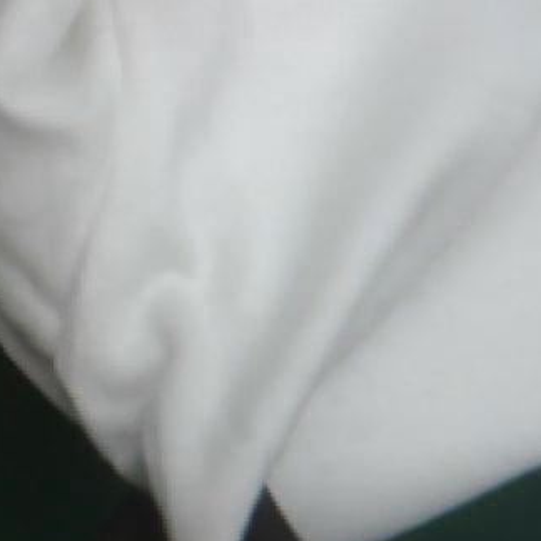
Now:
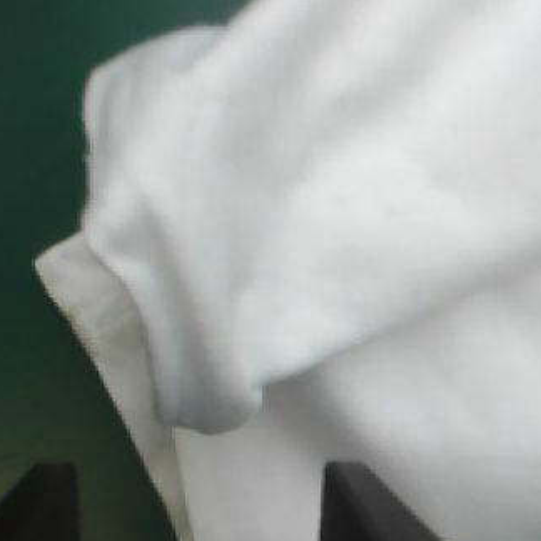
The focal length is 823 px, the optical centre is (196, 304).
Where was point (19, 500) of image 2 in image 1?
on the gripper
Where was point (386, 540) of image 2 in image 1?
on the gripper
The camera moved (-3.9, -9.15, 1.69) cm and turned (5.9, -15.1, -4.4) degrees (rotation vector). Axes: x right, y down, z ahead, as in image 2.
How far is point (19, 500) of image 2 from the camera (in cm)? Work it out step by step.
In image 1: it moves with the camera, so can't triangulate
Depth by eye ≈ 10.2 cm
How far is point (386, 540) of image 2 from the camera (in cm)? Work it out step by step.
In image 1: it moves with the camera, so can't triangulate
Depth by eye ≈ 9.2 cm
